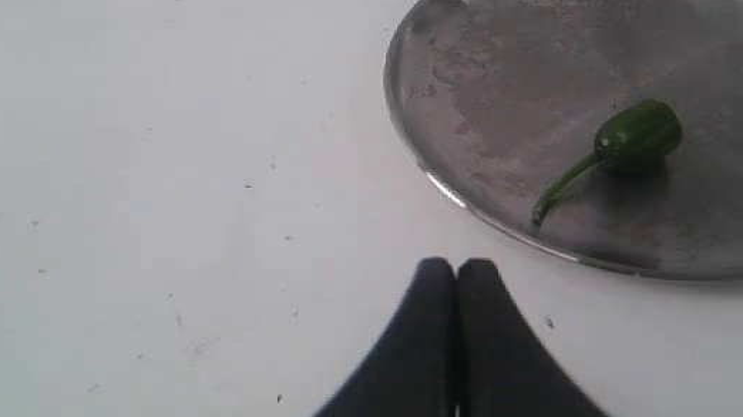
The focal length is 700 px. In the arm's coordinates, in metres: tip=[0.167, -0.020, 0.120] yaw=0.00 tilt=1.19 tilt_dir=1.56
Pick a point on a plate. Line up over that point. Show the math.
Plate: pixel (733, 43)
Spot straight below the gripper: below the picture
Error right in the picture ≈ 0.159 m
Error up in the picture ≈ 0.249 m
Picture right, in the arm's axes = (cos(yaw), sin(yaw)) = (cos(0.00), sin(0.00)) = (1.000, 0.000)
Picture up, in the arm's axes = (-sin(yaw), cos(yaw)) = (0.000, 1.000)
Move = error right * picture right + error up * picture up = 0.159 * (1.000, 0.000) + 0.249 * (0.000, 1.000) = (0.159, 0.249) m
New position = tip + move = (0.167, -0.020) + (0.159, 0.249) = (0.326, 0.229) m
Length of the move = sqrt(0.159^2 + 0.249^2) = 0.295 m
Lined up to begin with (within 0.02 m)? 0.295 >= 0.02, so no
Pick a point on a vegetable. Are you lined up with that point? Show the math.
Vegetable: pixel (641, 131)
Spot straight below the gripper: below the picture
Error right in the picture ≈ 0.087 m
Error up in the picture ≈ 0.158 m
Picture right, in the arm's axes = (cos(yaw), sin(yaw)) = (cos(0.00), sin(0.00)) = (1.000, 0.000)
Picture up, in the arm's axes = (-sin(yaw), cos(yaw)) = (0.000, 1.000)
Move = error right * picture right + error up * picture up = 0.087 * (1.000, 0.000) + 0.158 * (0.000, 1.000) = (0.087, 0.158) m
New position = tip + move = (0.167, -0.020) + (0.087, 0.158) = (0.254, 0.138) m
Length of the move = sqrt(0.087^2 + 0.158^2) = 0.180 m
Lined up (within 0.02 m)? 0.180 >= 0.02, so no
